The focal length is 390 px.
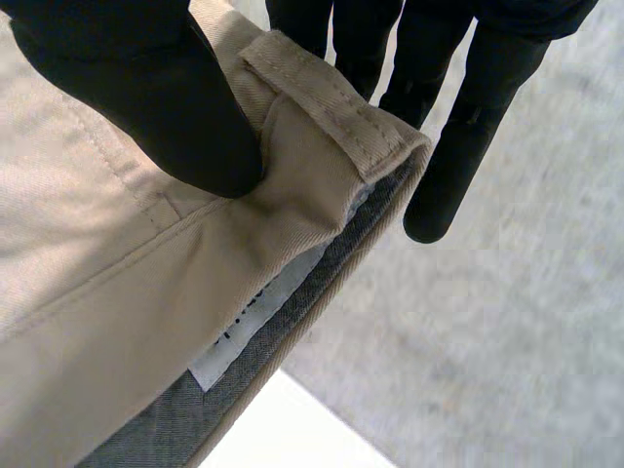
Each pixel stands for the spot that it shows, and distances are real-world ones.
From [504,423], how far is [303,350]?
0.291 m

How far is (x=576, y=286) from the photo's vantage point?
48.2 centimetres

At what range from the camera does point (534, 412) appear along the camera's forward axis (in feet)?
1.631

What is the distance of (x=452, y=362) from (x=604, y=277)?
21.7 centimetres

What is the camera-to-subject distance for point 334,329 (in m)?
0.576

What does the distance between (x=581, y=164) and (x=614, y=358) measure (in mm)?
244

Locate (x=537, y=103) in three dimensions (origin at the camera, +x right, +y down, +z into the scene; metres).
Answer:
(0.297, -0.165, 0.494)

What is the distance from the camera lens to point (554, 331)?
1.608ft

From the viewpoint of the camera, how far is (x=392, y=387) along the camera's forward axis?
55.2cm

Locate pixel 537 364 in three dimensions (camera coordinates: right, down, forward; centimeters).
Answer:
(29.8, 17.4, 49.6)

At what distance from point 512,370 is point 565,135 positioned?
12.32 inches

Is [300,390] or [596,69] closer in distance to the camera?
[596,69]

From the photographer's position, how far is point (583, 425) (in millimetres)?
481

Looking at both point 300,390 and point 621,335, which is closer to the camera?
point 621,335

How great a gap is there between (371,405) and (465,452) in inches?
5.42

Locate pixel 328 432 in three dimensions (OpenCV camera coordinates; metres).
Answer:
(0.027, 0.278, 0.527)

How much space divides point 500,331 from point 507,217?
151mm

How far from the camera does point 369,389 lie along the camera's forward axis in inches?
22.11

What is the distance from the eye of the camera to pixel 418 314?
1.773 feet

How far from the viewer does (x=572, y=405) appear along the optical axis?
19.08 inches
